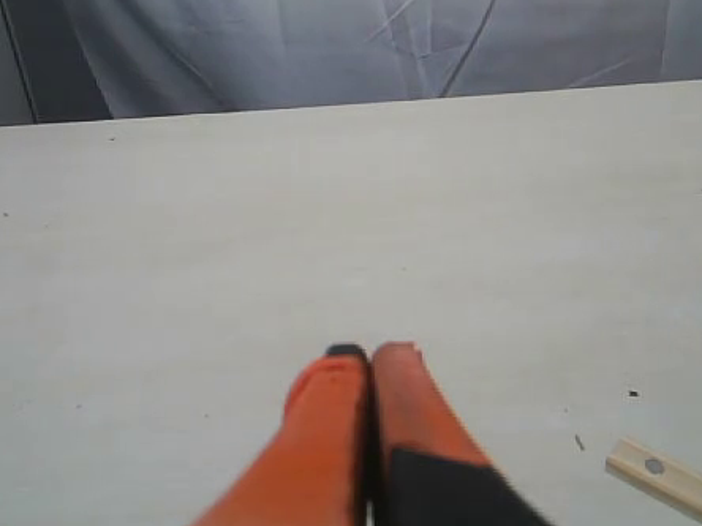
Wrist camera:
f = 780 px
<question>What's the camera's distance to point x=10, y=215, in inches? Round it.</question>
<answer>I'd estimate 22 inches.</answer>
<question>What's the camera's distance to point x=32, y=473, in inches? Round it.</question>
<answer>I'd estimate 14 inches.</answer>
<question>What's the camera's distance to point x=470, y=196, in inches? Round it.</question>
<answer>I'd estimate 22 inches.</answer>
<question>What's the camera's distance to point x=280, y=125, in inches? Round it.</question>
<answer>I'd estimate 27 inches.</answer>
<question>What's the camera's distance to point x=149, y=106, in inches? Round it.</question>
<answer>I'd estimate 37 inches.</answer>
